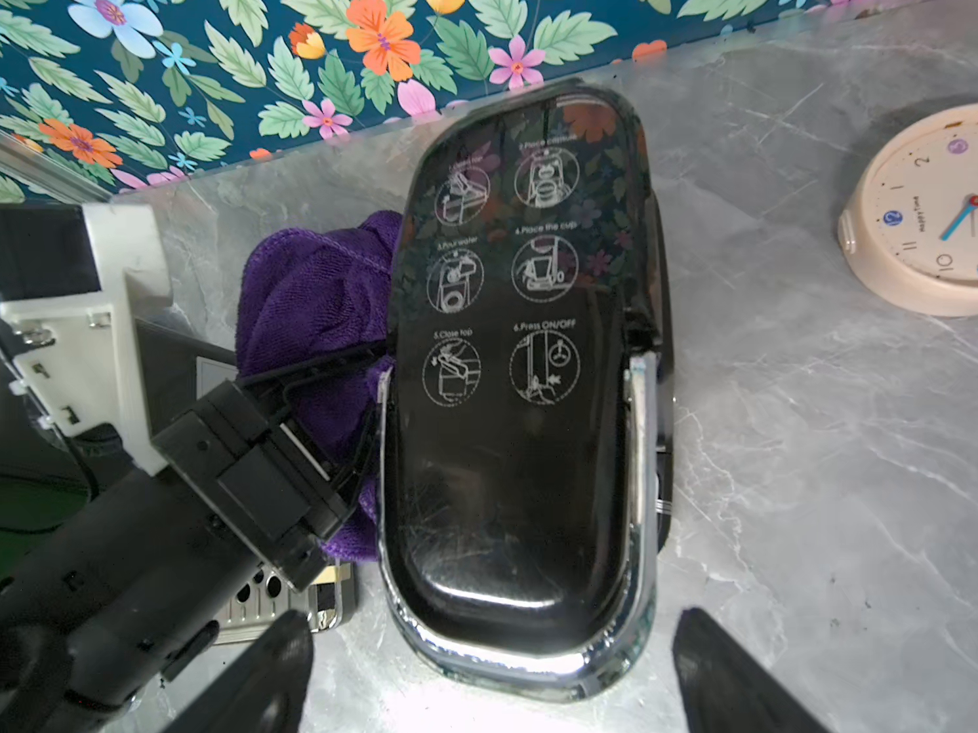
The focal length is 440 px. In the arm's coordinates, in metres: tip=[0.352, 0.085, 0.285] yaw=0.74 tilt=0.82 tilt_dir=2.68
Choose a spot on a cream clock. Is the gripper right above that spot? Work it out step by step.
Cream clock: at (975, 205)
Going straight down, the gripper lands at: (527, 607)
Error right in the picture ≈ 0.242 m
Error up in the picture ≈ 0.206 m
Picture right, in the arm's axes = (cos(yaw), sin(yaw)) = (cos(0.74), sin(0.74)) = (0.738, 0.674)
Picture up, in the arm's axes = (-sin(yaw), cos(yaw)) = (-0.674, 0.738)
Move = error right · picture right + error up · picture up = 0.242 · (0.738, 0.674) + 0.206 · (-0.674, 0.738) = (0.040, 0.315) m
Target = tip + move = (0.352, 0.085) + (0.040, 0.315) = (0.392, 0.400) m
Length of the move = √(0.040² + 0.315²) = 0.318 m
Lined up (within 0.02 m)? 0.318 ≥ 0.02, so no
